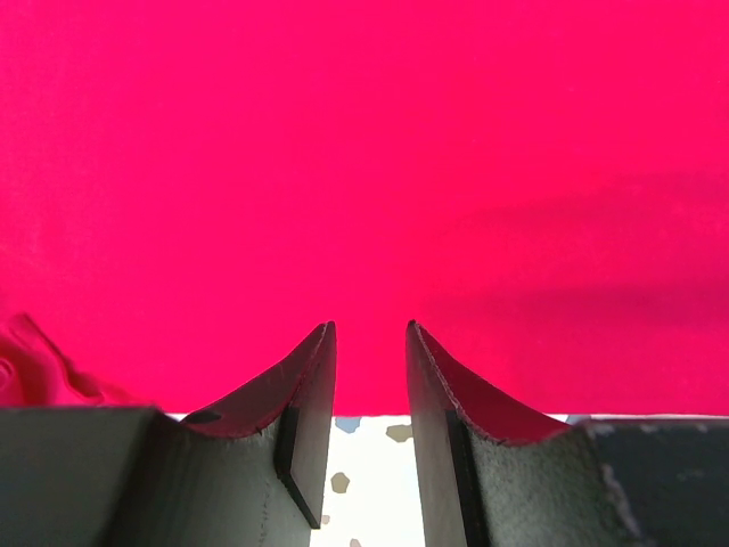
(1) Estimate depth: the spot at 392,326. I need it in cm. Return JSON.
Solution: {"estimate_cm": 23.4}
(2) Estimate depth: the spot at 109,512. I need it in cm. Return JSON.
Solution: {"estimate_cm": 3.0}
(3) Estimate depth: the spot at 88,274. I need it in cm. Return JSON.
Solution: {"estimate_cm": 31.8}
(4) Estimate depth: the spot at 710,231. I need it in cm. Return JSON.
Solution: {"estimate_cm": 17.4}
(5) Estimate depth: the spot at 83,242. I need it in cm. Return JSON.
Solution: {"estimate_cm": 31.3}
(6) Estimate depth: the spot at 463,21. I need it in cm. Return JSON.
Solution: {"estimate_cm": 19.4}
